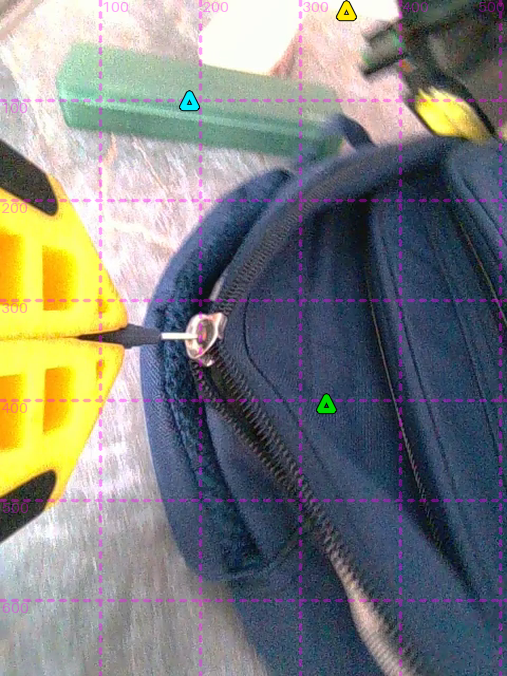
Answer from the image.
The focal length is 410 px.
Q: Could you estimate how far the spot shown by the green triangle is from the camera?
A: Around 179 millimetres.
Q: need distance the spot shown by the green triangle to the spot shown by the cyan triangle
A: ~227 millimetres
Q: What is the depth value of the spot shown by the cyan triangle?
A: It's 278 millimetres away.
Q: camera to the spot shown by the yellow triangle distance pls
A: I'd estimate 532 millimetres.
